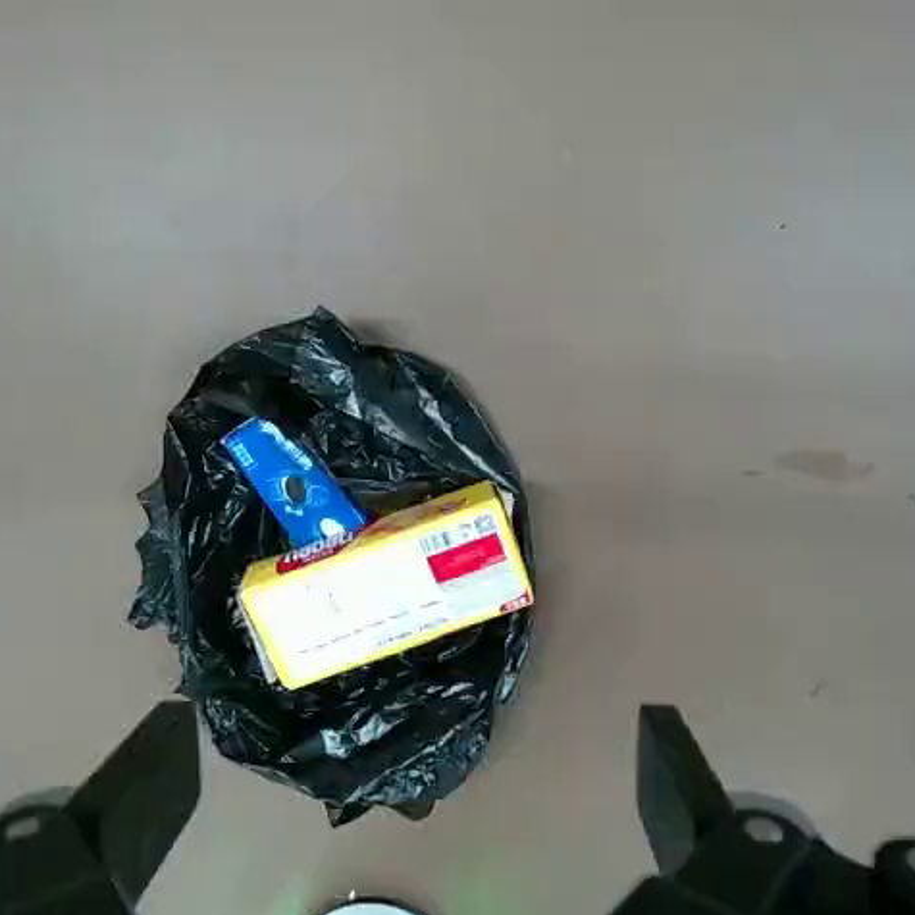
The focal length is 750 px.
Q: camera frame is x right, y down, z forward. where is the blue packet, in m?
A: (-0.124, 0.007, 0.554)
